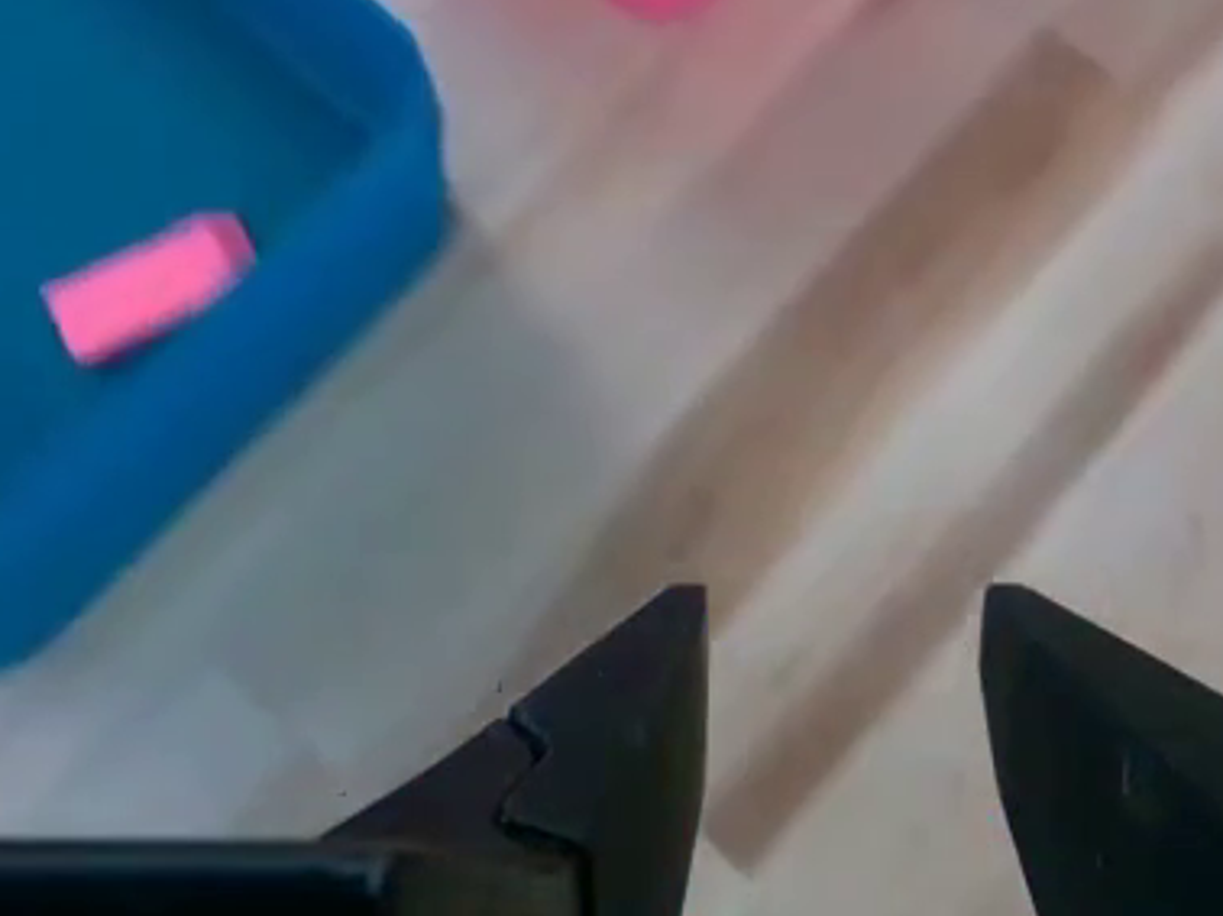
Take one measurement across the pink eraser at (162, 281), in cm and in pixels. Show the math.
True span ≈ 5.0 cm
Edges: (58, 330), (246, 243)
Span in pixels = √((246 - 58)² + (330 - 243)²) = 207 px
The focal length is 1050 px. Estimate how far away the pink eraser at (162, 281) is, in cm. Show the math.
Distance from the camera = focal length × true span / span in pixels = 1050 × 5.0 / 207 = 25.4 cm
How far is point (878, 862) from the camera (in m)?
0.252
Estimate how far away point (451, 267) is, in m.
0.278
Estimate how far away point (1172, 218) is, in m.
0.290
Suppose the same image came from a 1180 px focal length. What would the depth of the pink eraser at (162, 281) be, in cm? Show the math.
Distance from the camera = focal length × true span / span in pixels = 1180 × 5.0 / 207 = 28.5 cm
